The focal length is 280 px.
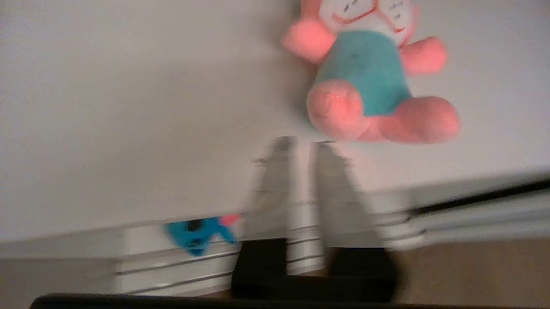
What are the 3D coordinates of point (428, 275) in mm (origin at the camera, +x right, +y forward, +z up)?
(466, 836, -359)

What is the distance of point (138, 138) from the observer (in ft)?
0.729

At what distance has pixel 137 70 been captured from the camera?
241 millimetres

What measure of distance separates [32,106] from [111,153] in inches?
2.72

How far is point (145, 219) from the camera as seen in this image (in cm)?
20.6

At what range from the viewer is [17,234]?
185 mm

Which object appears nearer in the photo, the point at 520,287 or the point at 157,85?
the point at 157,85

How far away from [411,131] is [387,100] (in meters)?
0.031

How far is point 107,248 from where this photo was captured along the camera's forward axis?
0.486m

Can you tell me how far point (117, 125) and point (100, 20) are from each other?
106 mm

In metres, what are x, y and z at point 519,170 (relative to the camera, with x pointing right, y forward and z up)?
(0.285, 0.319, -0.014)

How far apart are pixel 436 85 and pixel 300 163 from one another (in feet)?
0.686

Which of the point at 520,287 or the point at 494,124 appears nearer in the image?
the point at 494,124

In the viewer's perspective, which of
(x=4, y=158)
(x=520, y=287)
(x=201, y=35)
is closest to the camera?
(x=4, y=158)

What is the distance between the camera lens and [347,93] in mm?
195

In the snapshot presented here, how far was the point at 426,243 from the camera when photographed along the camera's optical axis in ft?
2.634

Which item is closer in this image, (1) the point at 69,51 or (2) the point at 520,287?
(1) the point at 69,51

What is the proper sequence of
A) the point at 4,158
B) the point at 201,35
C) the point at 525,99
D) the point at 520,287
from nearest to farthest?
1. the point at 4,158
2. the point at 201,35
3. the point at 525,99
4. the point at 520,287

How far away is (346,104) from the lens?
0.195 metres

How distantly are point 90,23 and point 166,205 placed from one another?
17.8cm

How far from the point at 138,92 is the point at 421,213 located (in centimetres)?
82.8

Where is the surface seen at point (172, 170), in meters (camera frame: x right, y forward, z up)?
(-0.082, 0.221, -0.010)

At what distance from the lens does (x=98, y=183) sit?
20.5 cm
